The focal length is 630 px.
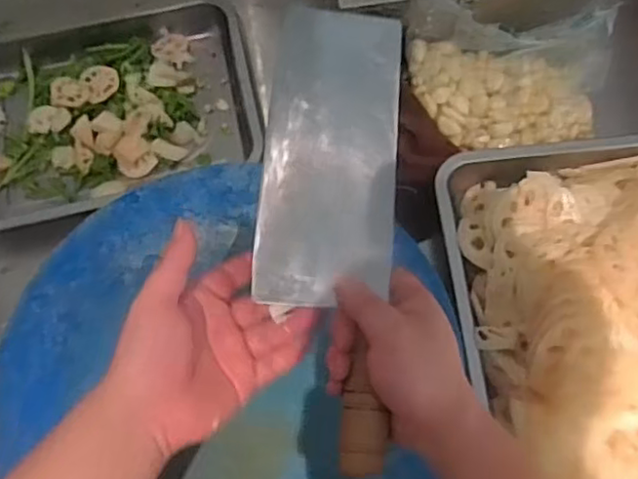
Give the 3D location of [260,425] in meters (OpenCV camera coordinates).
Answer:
(-0.050, 0.165, 0.562)

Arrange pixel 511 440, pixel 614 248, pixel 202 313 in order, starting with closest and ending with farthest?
pixel 511 440 → pixel 202 313 → pixel 614 248

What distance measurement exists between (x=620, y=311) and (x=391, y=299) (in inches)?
10.37

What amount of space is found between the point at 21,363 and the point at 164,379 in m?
0.269

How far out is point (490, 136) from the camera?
0.687m

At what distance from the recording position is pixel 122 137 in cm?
74.8

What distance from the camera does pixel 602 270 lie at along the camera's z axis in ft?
1.852

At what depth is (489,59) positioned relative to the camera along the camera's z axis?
0.706 m

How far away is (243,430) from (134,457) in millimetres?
202

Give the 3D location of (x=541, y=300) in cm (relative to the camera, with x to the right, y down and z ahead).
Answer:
(20.7, 5.7, 57.8)

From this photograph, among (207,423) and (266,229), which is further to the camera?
(266,229)

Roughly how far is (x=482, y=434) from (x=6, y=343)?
0.441 metres

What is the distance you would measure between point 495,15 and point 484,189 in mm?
190

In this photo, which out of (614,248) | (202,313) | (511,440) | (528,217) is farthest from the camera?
(528,217)

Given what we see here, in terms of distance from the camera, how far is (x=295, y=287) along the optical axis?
0.429m

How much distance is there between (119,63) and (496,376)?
0.574 m

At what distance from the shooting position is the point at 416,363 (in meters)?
0.386

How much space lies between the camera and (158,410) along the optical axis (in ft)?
1.245

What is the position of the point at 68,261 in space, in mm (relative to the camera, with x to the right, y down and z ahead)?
(-240, 22, 622)

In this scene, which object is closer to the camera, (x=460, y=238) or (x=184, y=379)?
(x=184, y=379)

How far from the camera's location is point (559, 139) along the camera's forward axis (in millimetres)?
682

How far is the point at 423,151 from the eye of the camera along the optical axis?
0.701 m

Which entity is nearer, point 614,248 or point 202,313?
point 202,313
